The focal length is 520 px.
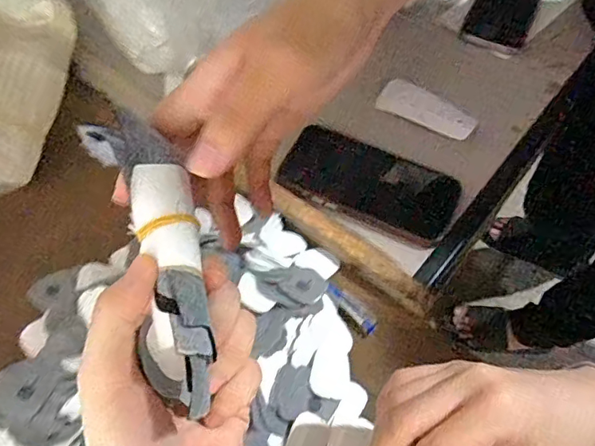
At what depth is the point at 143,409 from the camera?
8.39 inches

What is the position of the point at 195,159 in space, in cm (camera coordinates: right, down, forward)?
(-4.6, -2.9, 23.3)

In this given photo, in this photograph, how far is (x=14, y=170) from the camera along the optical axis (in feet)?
1.550

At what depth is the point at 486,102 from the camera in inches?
22.13

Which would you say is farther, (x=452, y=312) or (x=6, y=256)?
(x=452, y=312)

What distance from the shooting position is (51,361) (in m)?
0.384

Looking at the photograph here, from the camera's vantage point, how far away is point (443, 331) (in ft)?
3.837

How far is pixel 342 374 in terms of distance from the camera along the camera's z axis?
401 mm

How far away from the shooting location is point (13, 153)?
0.467 meters

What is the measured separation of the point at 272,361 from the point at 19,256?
0.918 feet

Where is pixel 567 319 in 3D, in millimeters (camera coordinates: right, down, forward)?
(572, 205, 1097)

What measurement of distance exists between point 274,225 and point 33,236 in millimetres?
240

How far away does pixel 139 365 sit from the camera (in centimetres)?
22.0

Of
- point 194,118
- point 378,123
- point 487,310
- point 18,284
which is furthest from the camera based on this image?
point 487,310

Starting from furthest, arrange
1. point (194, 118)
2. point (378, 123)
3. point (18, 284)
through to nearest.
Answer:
point (378, 123)
point (18, 284)
point (194, 118)

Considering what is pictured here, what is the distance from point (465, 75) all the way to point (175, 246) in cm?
47.4

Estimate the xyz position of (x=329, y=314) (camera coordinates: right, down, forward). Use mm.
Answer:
(26, 75, 424)

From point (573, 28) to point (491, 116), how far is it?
0.543 feet

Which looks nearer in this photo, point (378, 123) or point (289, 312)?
point (289, 312)

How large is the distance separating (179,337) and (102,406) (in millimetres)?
44

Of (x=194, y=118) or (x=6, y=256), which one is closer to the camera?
(x=194, y=118)

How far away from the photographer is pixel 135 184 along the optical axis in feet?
0.774

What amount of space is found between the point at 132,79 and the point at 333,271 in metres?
0.305
